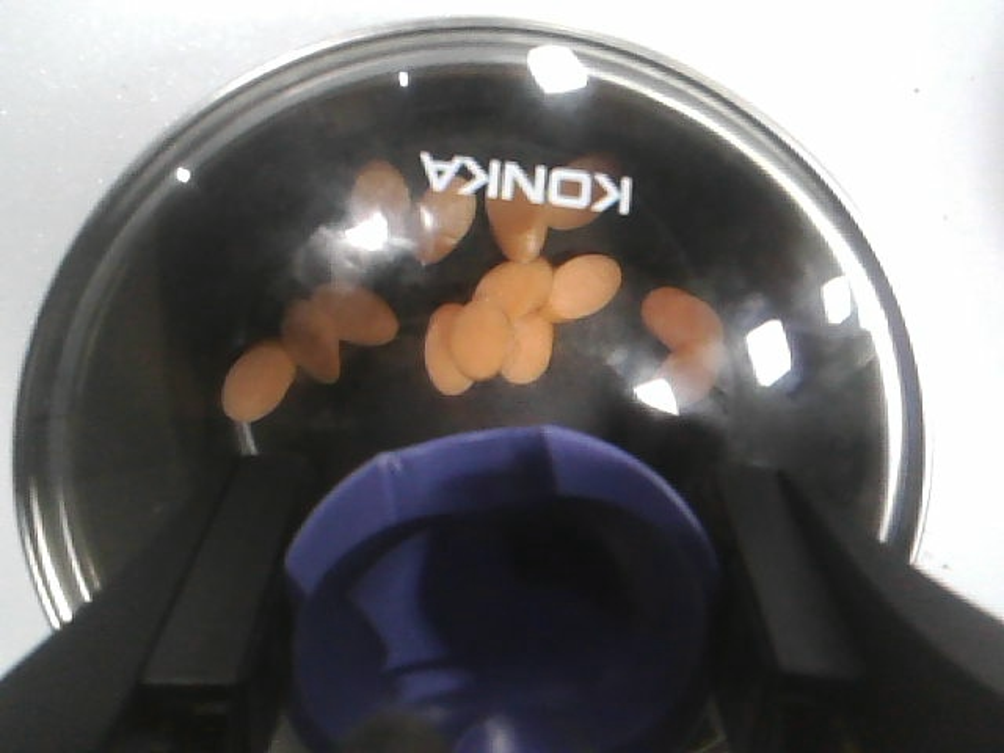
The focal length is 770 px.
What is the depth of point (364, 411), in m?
0.228
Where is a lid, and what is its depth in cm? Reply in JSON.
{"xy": [287, 273], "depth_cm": 21.5}
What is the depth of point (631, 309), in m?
0.226
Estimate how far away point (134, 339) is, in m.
0.161
